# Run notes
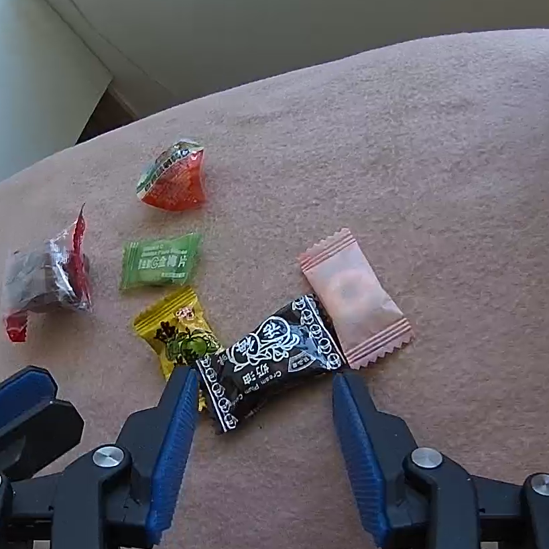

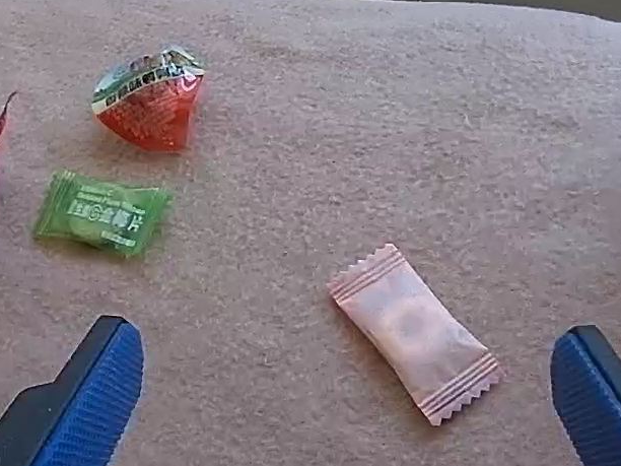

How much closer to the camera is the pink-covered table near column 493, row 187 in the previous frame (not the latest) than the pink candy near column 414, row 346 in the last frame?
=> 2.1 centimetres
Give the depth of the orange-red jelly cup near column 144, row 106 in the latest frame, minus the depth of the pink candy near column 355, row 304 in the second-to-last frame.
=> 6.8 centimetres
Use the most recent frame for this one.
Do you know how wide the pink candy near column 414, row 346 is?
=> 2.0 centimetres
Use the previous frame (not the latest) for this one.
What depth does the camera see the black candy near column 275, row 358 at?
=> 13.0 centimetres
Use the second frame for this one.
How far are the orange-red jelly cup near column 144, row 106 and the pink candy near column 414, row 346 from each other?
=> 11.5 centimetres
